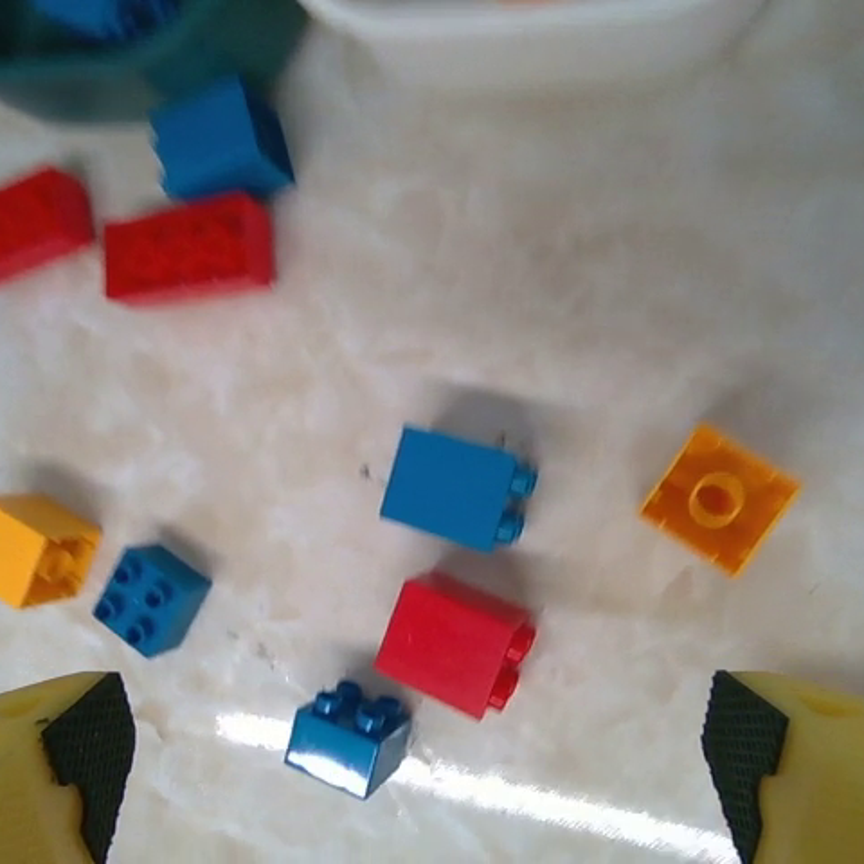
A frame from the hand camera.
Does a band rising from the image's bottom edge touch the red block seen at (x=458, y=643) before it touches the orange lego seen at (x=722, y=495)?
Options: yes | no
yes
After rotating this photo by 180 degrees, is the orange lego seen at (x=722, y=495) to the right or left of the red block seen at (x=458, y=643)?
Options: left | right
left
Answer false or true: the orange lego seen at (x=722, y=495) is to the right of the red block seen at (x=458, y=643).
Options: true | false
true
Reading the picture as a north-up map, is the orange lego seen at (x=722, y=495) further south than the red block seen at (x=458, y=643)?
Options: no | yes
no
